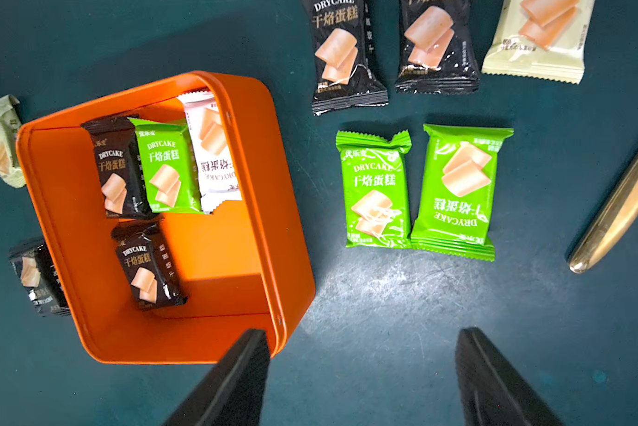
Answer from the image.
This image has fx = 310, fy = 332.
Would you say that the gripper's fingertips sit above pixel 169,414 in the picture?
Yes.
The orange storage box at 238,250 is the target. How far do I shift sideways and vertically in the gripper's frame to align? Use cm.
Left: 10.3 cm, down: 8.7 cm.
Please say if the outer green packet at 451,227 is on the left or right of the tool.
Right.
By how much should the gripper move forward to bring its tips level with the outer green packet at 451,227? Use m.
0.110 m.
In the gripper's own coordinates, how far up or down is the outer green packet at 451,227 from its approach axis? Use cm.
Down: 3.3 cm.
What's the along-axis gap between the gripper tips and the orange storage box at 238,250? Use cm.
15.3 cm.
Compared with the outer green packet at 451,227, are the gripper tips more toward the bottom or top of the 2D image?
Bottom.
